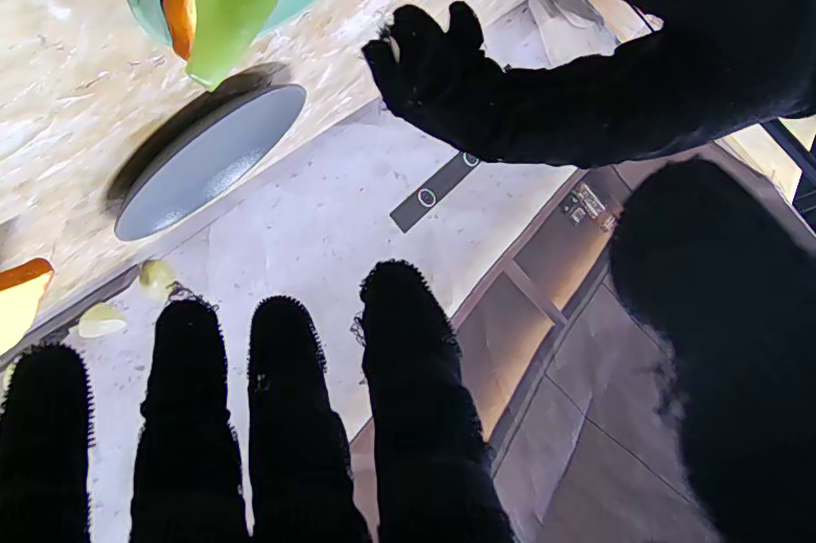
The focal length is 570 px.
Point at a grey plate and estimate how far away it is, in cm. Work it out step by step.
Position in the image: (217, 149)
Endpoints: (115, 230), (301, 86)
Apparent size = sqrt((301 - 115)^2 + (230 - 86)^2) = 235 px
True size: about 17.0 cm
Depth = focal length * true size / apparent size = 570 * 17.0 / 235 = 41.2 cm
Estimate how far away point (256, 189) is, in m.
0.741
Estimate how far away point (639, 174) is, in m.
1.051
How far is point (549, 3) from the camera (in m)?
1.004
